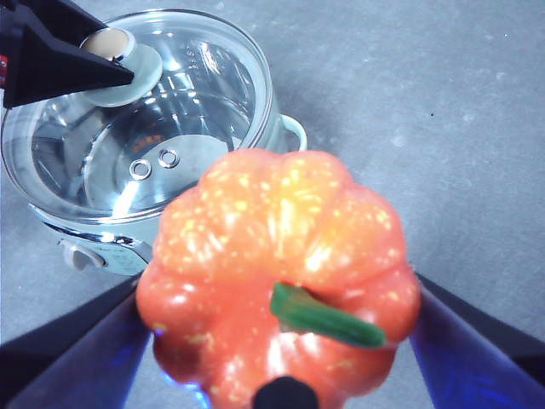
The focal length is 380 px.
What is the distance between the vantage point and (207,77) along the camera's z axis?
0.407 meters

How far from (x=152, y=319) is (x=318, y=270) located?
1.60 inches

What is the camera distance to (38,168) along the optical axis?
339 millimetres

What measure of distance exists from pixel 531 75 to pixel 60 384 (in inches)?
22.96

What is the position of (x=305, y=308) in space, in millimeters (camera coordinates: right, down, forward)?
(5, 21, 78)

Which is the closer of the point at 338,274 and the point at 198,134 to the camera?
the point at 338,274

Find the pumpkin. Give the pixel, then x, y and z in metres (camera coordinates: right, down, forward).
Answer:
(272, 247), at (-0.001, 0.010, 0.088)

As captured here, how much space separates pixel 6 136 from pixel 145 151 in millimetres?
145

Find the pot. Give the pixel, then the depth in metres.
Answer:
(129, 112), 0.438 metres

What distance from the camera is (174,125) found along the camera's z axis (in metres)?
0.464

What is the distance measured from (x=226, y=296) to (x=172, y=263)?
15 mm

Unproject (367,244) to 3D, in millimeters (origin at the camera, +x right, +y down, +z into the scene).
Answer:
(21, 10, 90)

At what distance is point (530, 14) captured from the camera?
537mm

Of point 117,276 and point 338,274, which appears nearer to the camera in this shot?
point 338,274

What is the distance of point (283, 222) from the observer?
3.53 inches

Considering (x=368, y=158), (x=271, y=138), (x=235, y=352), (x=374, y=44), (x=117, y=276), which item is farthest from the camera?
(x=374, y=44)

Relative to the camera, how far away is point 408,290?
0.094 metres

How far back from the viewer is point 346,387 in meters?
0.068

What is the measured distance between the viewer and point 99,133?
430 millimetres
